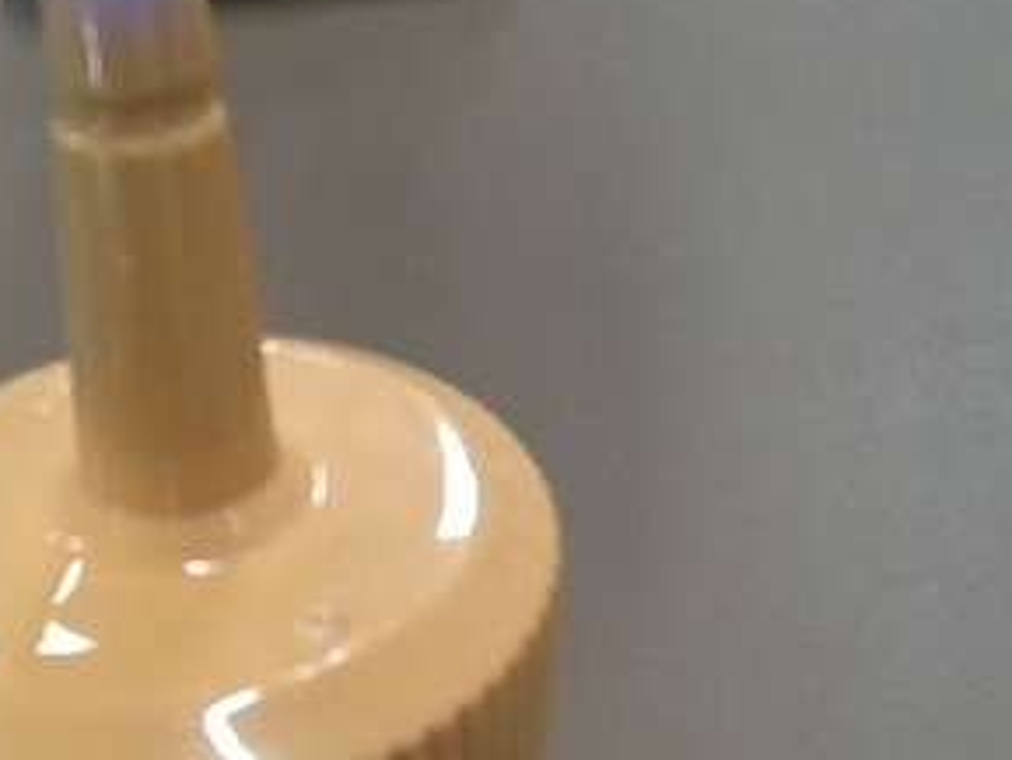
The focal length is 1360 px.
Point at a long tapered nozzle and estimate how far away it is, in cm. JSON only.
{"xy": [159, 285], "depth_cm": 7.7}
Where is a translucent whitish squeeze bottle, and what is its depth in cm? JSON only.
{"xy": [183, 625], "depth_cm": 7.9}
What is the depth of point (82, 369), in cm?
8.2
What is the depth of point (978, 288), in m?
0.38
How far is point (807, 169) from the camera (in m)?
0.41
